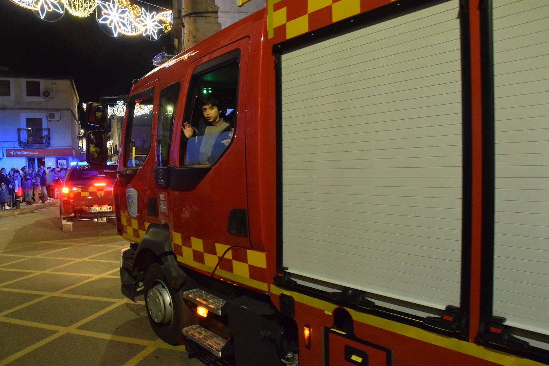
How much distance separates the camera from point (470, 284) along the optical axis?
141 centimetres

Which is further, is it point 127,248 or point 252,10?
point 252,10

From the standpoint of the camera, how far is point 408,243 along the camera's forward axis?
5.18ft

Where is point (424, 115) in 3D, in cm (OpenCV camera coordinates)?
(62, -28, 152)

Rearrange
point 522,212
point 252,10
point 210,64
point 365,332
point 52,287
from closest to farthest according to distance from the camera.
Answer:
point 522,212 → point 365,332 → point 210,64 → point 52,287 → point 252,10

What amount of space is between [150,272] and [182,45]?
25.0 feet

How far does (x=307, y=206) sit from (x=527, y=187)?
100 cm

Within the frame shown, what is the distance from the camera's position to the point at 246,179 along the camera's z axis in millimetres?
2275

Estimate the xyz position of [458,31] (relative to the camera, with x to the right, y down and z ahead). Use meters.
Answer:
(0.72, -0.59, 1.43)

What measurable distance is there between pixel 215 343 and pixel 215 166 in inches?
51.4

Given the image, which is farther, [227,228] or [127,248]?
[127,248]

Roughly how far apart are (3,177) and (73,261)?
11534mm

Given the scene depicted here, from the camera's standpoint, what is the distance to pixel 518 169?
4.25 ft

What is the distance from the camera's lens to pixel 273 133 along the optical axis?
2.19m

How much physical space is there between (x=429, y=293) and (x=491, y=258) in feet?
0.95

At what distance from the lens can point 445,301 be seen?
1479 mm

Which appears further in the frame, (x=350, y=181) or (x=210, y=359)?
(x=210, y=359)

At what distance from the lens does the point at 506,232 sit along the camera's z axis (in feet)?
4.36

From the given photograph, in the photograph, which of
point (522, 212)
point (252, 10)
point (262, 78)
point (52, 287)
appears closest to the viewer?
point (522, 212)

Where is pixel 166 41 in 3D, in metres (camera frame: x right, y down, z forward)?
(-4.63, -6.06, 15.58)

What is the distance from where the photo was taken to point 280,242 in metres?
2.14

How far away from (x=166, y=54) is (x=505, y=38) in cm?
314

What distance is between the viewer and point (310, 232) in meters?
1.97
